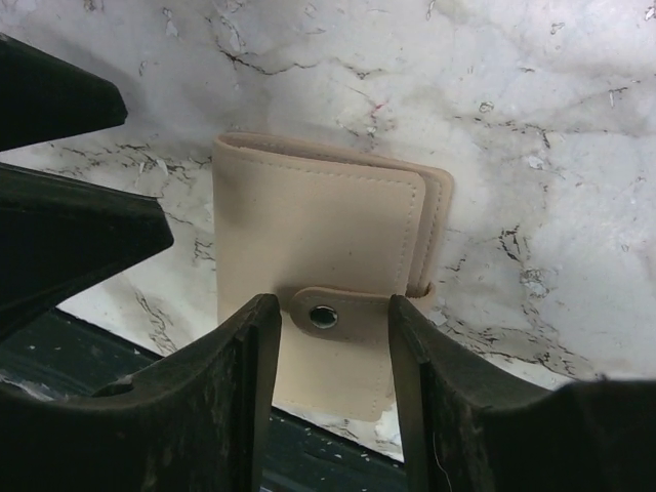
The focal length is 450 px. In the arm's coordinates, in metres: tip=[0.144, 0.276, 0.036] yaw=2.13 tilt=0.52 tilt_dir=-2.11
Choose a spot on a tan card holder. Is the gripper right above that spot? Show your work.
Tan card holder: pixel (331, 214)
Going straight down, the gripper lands at: (334, 301)
Error right in the image ~ -0.001 m
Error up in the image ~ 0.031 m
Image right, in the arm's axes = (cos(yaw), sin(yaw)) = (cos(2.13), sin(2.13)) = (-0.531, 0.848)
Image up, in the arm's axes = (-sin(yaw), cos(yaw)) = (-0.848, -0.531)
Move = error right * image right + error up * image up = -0.001 * (-0.531, 0.848) + 0.031 * (-0.848, -0.531) = (-0.026, -0.017) m
Target = tip + move = (0.144, 0.276) + (-0.026, -0.017) = (0.118, 0.259) m
Distance to move = sqrt((-0.026)**2 + (-0.017)**2) = 0.031 m
Lined up (within 0.02 m)? 0.031 >= 0.02, so no
